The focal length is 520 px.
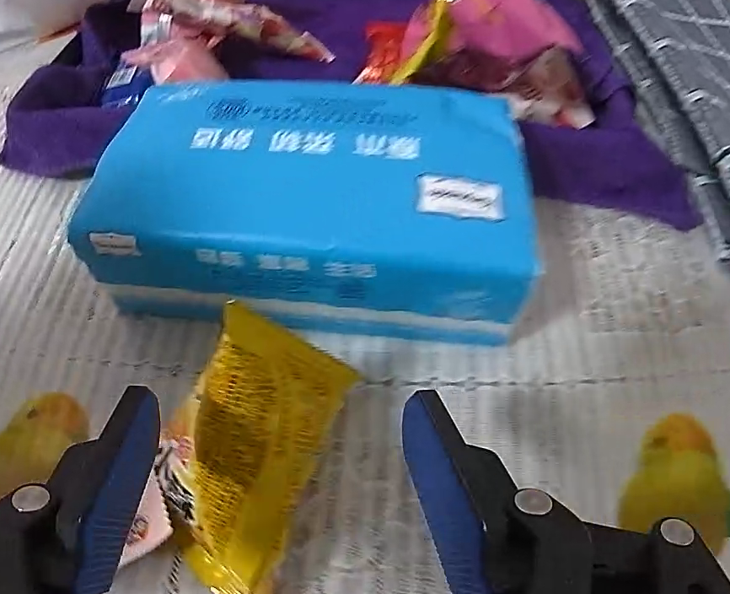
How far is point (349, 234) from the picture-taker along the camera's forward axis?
0.499 ft

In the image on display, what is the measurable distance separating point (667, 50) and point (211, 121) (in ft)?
0.820

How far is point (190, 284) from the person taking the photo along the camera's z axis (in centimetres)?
17.3

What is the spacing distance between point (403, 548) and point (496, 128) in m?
0.146

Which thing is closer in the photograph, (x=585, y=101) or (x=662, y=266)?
(x=662, y=266)

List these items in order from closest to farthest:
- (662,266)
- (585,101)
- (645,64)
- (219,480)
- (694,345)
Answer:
(219,480) → (694,345) → (662,266) → (585,101) → (645,64)

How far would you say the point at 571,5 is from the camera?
28.8 cm

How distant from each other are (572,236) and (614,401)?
79 mm

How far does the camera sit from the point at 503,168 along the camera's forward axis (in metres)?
0.166

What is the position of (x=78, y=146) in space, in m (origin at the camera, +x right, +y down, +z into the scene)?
(-0.143, -0.076, 0.226)

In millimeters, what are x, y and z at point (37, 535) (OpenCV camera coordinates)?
(-47, 37, 61)

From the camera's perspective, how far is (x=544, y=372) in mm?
190

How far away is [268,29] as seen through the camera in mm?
268

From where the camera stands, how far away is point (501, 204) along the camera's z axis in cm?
15.8

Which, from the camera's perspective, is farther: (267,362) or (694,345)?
(694,345)

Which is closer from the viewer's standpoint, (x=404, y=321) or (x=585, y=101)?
(x=404, y=321)

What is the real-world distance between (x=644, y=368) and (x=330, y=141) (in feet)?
0.499

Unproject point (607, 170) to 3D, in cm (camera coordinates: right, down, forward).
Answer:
(11.5, -5.6, 21.9)

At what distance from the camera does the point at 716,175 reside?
22.1 centimetres

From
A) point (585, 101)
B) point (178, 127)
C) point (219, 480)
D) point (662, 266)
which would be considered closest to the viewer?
point (219, 480)

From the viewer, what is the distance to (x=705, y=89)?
222 millimetres

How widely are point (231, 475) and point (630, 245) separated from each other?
200 mm

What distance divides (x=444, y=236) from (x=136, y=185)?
4.04 inches
